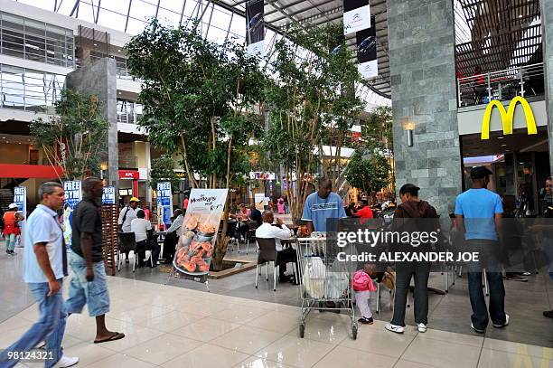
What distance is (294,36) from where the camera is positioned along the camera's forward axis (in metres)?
10.5

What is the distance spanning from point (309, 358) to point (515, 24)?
15.6 metres

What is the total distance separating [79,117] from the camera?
16469 mm

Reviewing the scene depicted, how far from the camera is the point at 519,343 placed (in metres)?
3.23

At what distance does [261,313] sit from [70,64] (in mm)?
23744

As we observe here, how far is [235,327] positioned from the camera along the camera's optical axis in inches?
153

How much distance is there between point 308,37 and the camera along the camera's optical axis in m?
10.4

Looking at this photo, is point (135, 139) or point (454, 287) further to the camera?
point (135, 139)

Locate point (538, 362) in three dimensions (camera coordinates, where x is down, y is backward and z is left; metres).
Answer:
(1.42, -2.86, -2.10)

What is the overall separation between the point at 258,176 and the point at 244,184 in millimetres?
17137

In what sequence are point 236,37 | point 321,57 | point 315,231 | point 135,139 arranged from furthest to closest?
point 135,139 > point 321,57 > point 236,37 > point 315,231

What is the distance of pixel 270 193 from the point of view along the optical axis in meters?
32.2

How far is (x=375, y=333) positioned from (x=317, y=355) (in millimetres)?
776

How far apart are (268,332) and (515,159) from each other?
1423cm

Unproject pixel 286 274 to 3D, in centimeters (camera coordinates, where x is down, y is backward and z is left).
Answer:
(162, -643, -19)

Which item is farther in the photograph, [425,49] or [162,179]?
[162,179]

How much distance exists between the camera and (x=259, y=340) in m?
3.52

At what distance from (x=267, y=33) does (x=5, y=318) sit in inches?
1110

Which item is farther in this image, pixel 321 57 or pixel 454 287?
pixel 321 57

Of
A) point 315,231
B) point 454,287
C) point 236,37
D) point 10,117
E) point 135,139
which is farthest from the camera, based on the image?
point 135,139

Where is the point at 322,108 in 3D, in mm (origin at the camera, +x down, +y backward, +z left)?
(-2342, -11055, -1408)

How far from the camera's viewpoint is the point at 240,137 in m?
6.96

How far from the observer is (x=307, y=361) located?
9.92 ft
